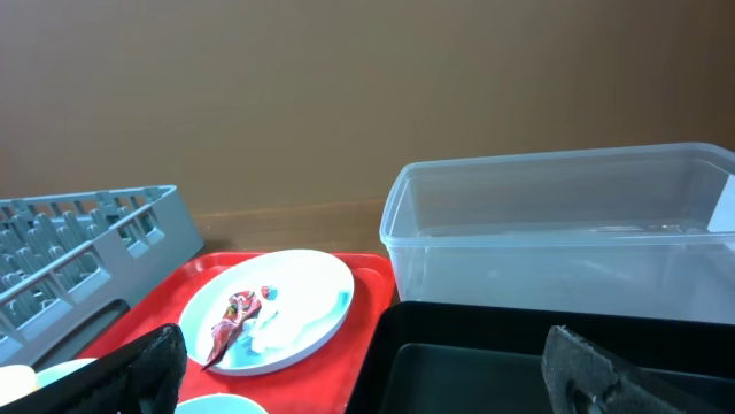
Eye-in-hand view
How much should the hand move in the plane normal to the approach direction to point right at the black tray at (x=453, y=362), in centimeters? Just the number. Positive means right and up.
7.3, -17.5
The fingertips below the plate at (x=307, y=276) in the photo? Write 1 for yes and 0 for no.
1
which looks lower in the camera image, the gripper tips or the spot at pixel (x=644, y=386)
the spot at pixel (x=644, y=386)
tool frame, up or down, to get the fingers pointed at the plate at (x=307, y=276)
down
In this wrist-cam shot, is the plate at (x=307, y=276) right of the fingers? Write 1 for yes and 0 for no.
0
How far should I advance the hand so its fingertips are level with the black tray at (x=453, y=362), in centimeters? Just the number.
15.5
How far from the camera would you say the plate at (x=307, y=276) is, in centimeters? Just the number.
44.0
